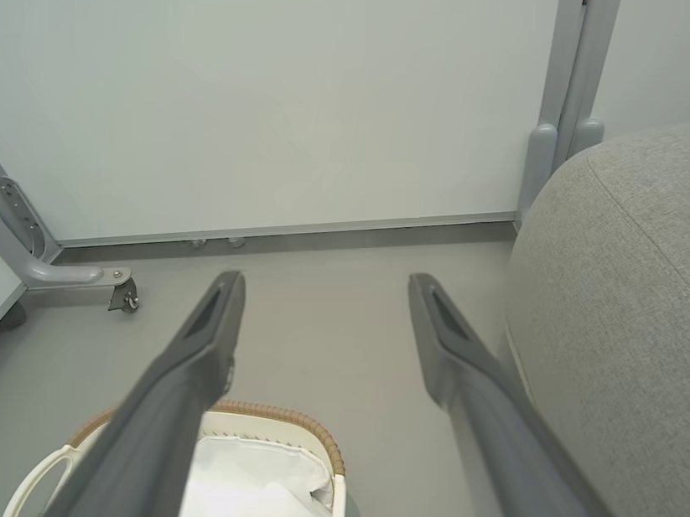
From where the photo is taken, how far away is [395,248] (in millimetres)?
815

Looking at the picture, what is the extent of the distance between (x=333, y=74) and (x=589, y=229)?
0.413 meters

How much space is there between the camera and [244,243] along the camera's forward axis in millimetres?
883

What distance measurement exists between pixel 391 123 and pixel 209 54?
0.958 feet

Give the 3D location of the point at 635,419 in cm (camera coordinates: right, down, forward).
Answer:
(17.5, 9.7, 25.9)

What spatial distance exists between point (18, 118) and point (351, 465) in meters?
0.765

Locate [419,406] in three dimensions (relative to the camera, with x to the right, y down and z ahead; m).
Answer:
(0.099, 0.197, 0.560)

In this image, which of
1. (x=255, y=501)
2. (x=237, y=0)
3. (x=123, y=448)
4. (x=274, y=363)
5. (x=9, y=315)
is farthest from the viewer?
(x=9, y=315)

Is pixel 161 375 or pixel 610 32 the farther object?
pixel 610 32

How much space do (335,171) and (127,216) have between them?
0.426 meters

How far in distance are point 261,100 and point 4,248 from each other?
52.3 cm

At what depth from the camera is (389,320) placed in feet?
2.225

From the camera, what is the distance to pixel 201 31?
0.559 metres

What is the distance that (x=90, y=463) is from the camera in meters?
0.058

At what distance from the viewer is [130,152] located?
0.685 metres

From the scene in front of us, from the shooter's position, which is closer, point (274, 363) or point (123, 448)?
point (123, 448)

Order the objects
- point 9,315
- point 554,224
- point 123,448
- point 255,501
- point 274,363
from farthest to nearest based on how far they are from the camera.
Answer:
1. point 9,315
2. point 274,363
3. point 255,501
4. point 554,224
5. point 123,448

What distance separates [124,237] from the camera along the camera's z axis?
0.811m

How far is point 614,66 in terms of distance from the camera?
582 millimetres

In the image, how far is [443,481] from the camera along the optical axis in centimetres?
48.9

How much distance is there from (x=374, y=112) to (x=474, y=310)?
0.349m

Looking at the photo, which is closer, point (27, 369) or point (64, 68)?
point (64, 68)

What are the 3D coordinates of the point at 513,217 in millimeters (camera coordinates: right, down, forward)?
(294, -72, 741)
